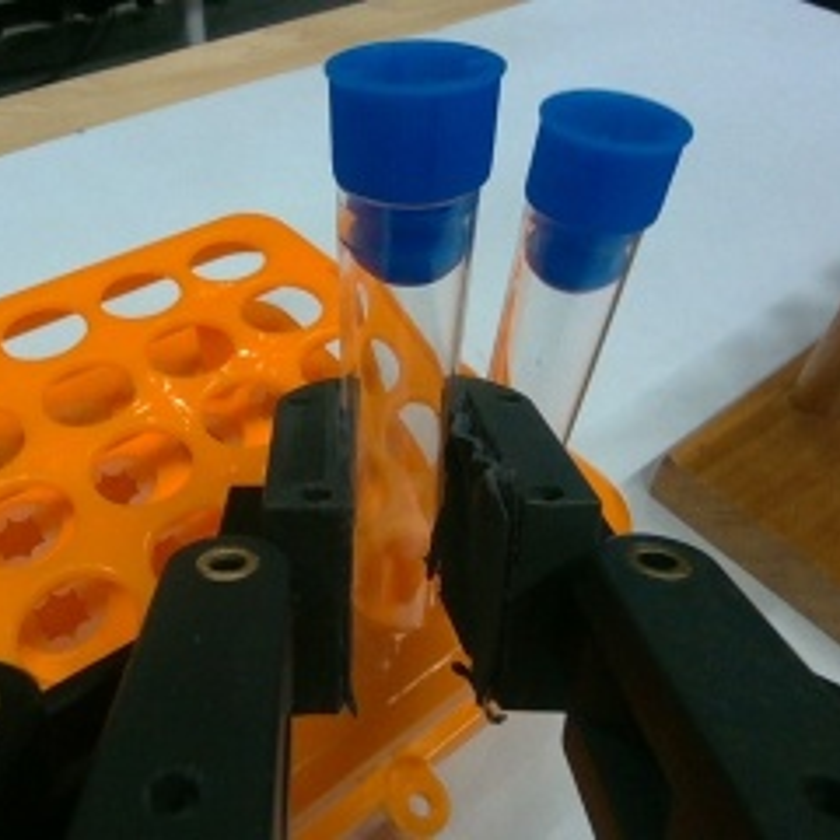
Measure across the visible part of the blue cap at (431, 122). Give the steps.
Real span ≈ 1.3 cm
Edges: (330, 122), (495, 122)
Span in the image = 495 - 330 = 165 px
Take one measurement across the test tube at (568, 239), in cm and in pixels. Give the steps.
Real span ≈ 3.5 cm
Edges: (511, 383), (625, 97)
Span in the image = √((625 - 511)² + (383 - 97)²) = 308 px
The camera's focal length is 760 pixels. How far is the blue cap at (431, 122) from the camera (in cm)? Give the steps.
Distance = focal length · real span / span in the image = 760 · 1.3 / 165 = 6.0 cm
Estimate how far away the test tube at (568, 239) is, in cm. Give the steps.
Distance = focal length · real span / span in the image = 760 · 3.5 / 308 = 8.6 cm
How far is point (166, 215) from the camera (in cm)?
27.7
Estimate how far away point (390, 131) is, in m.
0.06
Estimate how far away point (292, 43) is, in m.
0.43
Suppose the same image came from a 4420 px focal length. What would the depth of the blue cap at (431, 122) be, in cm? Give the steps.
Distance = focal length · real span / span in the image = 4420 · 1.3 / 165 = 34.8 cm
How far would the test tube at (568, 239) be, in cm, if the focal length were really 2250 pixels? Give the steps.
Distance = focal length · real span / span in the image = 2250 · 3.5 / 308 = 25.6 cm
